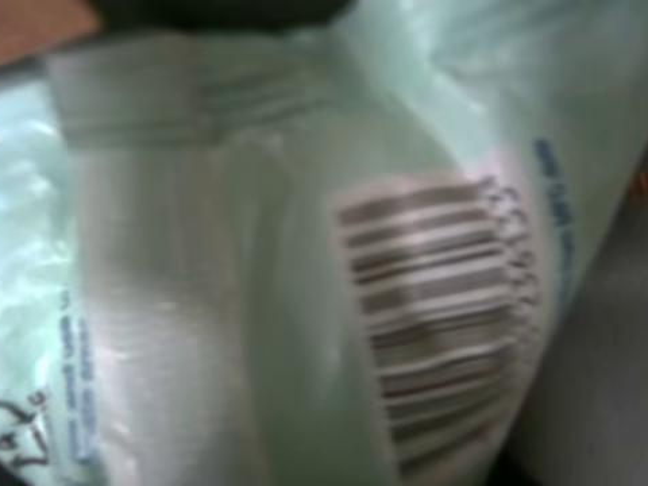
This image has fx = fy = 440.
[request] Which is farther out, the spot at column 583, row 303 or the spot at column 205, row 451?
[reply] spot at column 583, row 303
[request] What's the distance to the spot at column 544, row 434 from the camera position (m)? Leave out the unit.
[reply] 0.097
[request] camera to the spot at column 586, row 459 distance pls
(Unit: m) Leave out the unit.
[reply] 0.095
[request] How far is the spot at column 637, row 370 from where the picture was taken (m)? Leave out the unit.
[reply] 0.095
